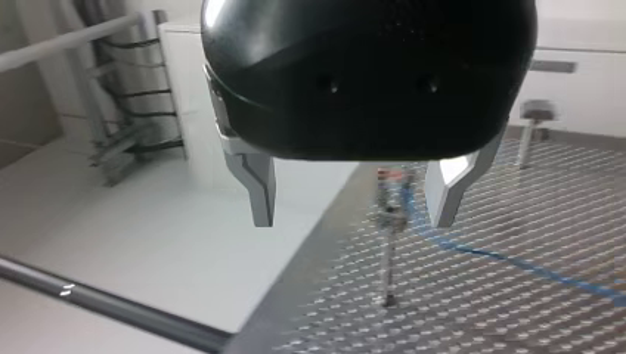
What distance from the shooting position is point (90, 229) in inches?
72.61

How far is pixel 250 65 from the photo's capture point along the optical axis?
0.263 ft

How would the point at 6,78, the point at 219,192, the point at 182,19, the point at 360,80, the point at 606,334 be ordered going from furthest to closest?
the point at 6,78 → the point at 219,192 → the point at 182,19 → the point at 606,334 → the point at 360,80

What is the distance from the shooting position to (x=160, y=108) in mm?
2147

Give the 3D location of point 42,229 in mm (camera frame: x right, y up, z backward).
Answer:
(-1135, -175, -1863)

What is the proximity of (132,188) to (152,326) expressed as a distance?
1.72m

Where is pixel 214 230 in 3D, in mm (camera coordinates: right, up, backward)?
(-409, -176, -1800)

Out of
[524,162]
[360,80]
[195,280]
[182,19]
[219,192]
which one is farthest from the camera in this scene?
[219,192]

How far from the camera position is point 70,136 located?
259.4cm

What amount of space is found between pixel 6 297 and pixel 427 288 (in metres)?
1.58

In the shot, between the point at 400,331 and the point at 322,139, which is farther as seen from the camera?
the point at 400,331

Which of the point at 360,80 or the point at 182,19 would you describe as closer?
the point at 360,80

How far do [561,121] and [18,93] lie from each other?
2513 mm

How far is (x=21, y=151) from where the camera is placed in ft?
7.96

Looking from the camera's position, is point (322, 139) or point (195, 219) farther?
point (195, 219)

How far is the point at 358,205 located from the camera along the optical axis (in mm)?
667

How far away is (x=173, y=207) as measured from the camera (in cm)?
195.2

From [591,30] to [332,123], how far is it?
1420 mm

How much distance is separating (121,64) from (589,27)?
181.1cm

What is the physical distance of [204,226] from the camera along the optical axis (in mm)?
1821

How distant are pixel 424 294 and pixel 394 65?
1.531 feet

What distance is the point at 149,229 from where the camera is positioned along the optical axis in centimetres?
182.4

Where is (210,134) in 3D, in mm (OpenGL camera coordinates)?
(-437, 214, -1848)
